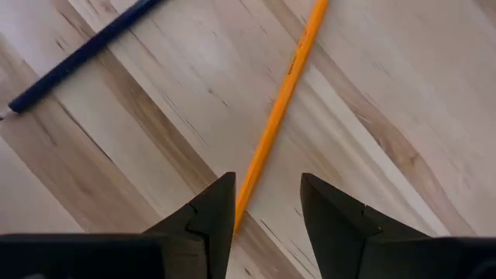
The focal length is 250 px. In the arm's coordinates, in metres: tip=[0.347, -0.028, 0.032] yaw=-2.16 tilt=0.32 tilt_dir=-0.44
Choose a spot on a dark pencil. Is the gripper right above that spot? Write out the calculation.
Dark pencil: at (26, 100)
Where the gripper would land: (269, 169)
Offset right in the picture ~ -0.150 m
Offset up in the picture ~ 0.044 m
Picture right, in the arm's axes = (cos(yaw), sin(yaw)) = (cos(-2.16), sin(-2.16)) = (-0.556, -0.831)
Picture up, in the arm's axes = (-sin(yaw), cos(yaw)) = (0.831, -0.556)
Move = offset right * picture right + offset up * picture up = -0.150 * (-0.556, -0.831) + 0.044 * (0.831, -0.556) = (0.120, 0.100) m
Target = tip + move = (0.347, -0.028) + (0.120, 0.100) = (0.467, 0.072) m
Distance to move = sqrt(0.120**2 + 0.100**2) = 0.156 m
Lined up (within 0.02 m)? 0.156 >= 0.02, so no
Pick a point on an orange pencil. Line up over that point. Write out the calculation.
Orange pencil: at (307, 39)
Where the gripper would land: (269, 169)
Offset right in the picture ~ 0.022 m
Offset up in the picture ~ 0.079 m
Picture right, in the arm's axes = (cos(yaw), sin(yaw)) = (cos(-2.16), sin(-2.16)) = (-0.556, -0.831)
Picture up, in the arm's axes = (-sin(yaw), cos(yaw)) = (0.831, -0.556)
Move = offset right * picture right + offset up * picture up = 0.022 * (-0.556, -0.831) + 0.079 * (0.831, -0.556) = (0.053, -0.062) m
Target = tip + move = (0.347, -0.028) + (0.053, -0.062) = (0.400, -0.090) m
Distance to move = sqrt(0.053**2 + (-0.062)**2) = 0.082 m
Lined up to begin with (within 0.02 m)? 0.082 >= 0.02, so no
